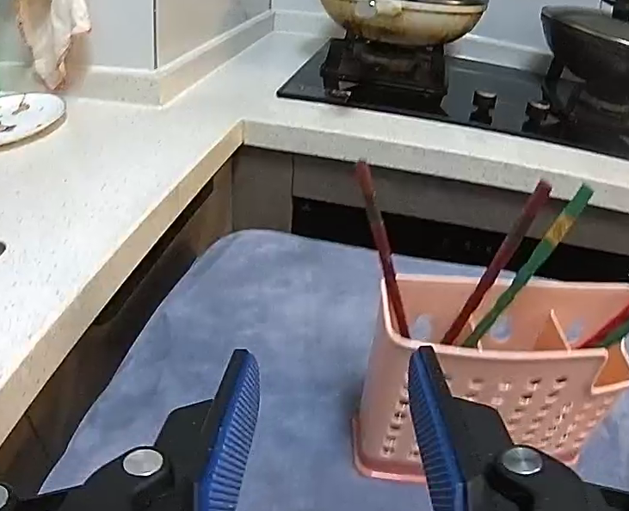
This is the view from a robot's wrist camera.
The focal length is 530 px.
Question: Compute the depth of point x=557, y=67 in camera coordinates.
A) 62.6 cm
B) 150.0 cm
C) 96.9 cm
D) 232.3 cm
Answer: C

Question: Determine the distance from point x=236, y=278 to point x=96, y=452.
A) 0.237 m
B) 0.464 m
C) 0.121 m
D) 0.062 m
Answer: A

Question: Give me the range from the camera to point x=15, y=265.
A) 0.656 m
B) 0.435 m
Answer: B

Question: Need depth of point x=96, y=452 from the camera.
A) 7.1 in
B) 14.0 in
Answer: B

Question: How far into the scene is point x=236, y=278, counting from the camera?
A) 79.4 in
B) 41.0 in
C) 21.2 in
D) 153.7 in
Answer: C

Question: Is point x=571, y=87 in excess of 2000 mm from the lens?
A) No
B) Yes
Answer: A

